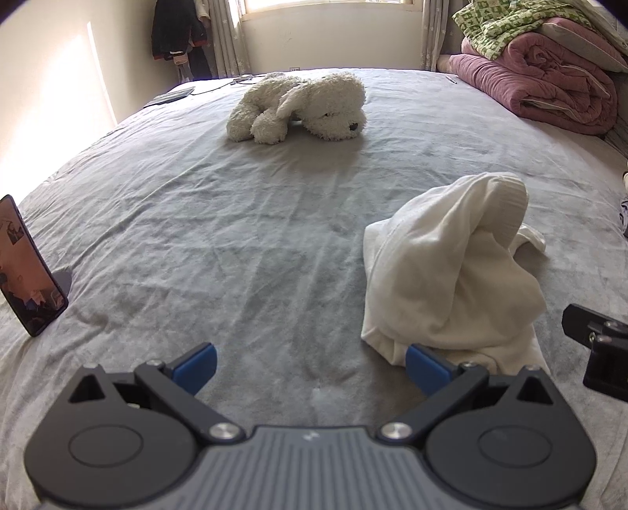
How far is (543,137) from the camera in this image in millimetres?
488

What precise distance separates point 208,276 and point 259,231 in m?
0.073

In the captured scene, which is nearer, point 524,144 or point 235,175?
point 235,175

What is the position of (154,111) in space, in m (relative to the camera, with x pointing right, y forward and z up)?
(-0.658, 0.966, 0.695)

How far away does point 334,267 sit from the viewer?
0.256 meters

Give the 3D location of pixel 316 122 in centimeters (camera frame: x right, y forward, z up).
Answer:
(1.0, 45.0, 26.0)

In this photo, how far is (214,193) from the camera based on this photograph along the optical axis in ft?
1.220

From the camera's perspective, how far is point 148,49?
1.504 meters

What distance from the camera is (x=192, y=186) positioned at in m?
0.395

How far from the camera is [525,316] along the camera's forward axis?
15.3 centimetres

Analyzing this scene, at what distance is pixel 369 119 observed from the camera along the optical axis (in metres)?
0.534

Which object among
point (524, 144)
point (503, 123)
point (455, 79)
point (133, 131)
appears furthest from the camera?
point (455, 79)

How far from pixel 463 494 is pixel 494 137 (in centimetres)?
64.4

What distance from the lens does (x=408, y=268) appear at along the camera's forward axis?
173 mm

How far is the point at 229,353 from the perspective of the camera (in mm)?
206

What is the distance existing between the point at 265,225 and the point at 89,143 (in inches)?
72.57

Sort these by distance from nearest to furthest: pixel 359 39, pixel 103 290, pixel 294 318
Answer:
pixel 294 318 < pixel 103 290 < pixel 359 39

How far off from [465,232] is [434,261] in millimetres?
27

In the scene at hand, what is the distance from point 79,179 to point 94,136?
1276 millimetres

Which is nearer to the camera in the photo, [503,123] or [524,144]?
[524,144]

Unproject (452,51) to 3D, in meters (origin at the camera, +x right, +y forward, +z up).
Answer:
(1.055, 1.505, 1.674)

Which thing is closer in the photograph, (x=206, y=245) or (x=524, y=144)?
(x=206, y=245)

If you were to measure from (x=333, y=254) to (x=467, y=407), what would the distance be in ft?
0.671
